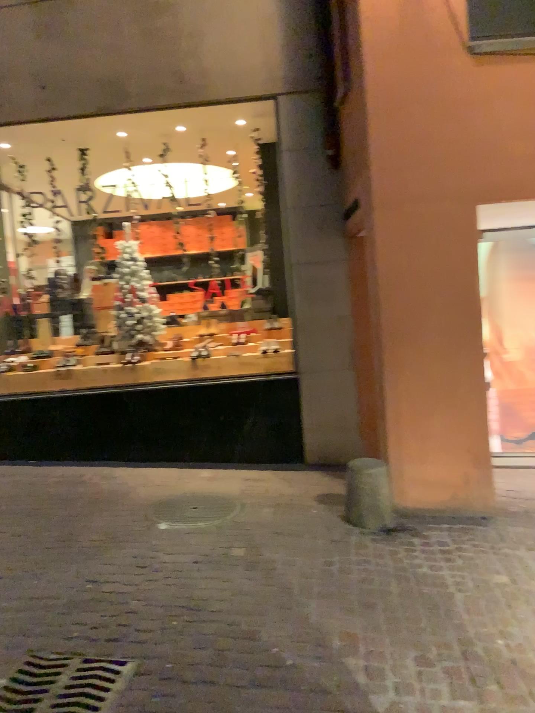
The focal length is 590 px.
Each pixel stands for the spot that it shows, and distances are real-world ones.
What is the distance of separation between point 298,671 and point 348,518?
1778 mm

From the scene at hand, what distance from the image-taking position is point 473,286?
163 inches

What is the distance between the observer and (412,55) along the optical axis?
4066mm

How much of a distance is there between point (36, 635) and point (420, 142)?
3.74 meters

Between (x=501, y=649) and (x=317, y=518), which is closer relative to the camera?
(x=501, y=649)

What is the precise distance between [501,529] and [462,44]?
10.8 ft

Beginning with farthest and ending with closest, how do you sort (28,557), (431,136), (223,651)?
(431,136) → (28,557) → (223,651)

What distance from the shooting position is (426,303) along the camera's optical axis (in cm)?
415

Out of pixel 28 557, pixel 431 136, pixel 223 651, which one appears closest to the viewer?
pixel 223 651

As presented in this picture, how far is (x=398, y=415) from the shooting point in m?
4.23

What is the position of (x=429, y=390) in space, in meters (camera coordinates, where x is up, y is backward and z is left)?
(-0.29, -4.18, -1.15)

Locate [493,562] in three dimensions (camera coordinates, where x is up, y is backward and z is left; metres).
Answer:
(-1.23, -3.40, -1.31)

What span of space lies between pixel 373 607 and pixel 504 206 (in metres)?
2.79

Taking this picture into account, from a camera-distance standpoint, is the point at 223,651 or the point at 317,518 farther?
the point at 317,518

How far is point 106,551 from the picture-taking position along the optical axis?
11.6 feet

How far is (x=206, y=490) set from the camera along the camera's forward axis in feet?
15.5

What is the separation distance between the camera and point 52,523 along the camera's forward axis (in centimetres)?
395

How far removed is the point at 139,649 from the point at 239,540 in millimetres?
1232

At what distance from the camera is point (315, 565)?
11.0 ft

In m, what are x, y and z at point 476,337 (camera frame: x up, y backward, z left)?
(0.08, -4.15, -1.48)

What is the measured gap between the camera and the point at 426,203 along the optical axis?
4125 millimetres

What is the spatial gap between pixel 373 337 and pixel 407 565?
5.21 ft
